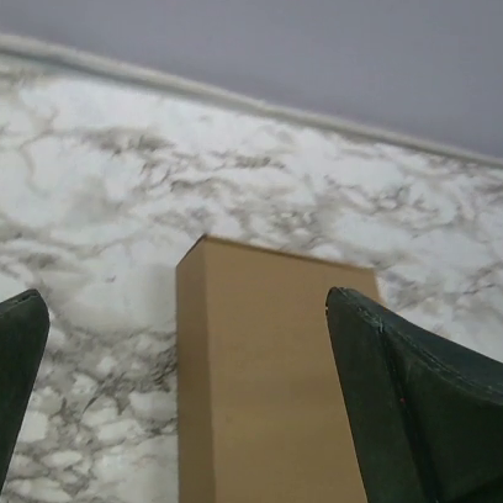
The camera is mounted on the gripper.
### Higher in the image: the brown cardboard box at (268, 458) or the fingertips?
The fingertips are higher in the image.

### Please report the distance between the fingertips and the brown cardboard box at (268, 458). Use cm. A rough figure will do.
Distance is 22 centimeters.

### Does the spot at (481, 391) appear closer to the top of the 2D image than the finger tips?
No.

